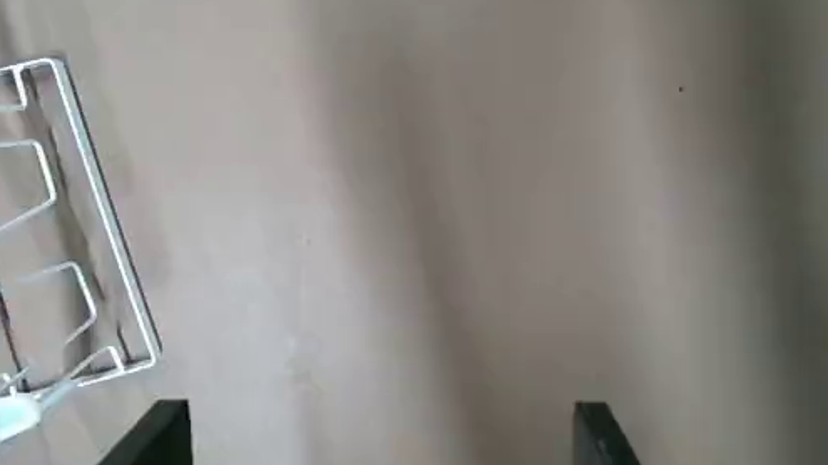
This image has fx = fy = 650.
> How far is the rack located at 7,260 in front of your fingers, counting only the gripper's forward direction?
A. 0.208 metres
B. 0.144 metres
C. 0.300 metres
C
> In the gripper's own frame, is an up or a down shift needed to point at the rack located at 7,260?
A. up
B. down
B
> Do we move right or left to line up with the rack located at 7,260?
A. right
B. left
B
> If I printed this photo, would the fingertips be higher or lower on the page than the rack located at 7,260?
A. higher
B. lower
B
